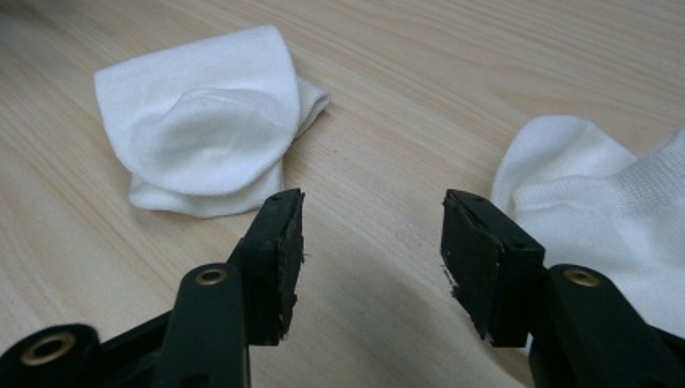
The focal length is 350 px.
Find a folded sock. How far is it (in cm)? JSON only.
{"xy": [205, 122], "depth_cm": 13.4}
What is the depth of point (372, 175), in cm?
15.1
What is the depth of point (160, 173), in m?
0.13
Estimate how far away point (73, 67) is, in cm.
19.0
